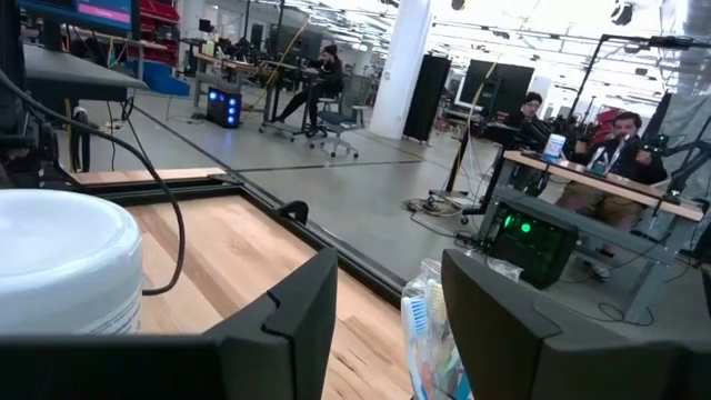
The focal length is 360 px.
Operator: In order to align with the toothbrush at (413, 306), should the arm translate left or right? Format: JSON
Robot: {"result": "right"}
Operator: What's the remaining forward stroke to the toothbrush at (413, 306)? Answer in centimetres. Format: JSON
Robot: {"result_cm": 10.7}
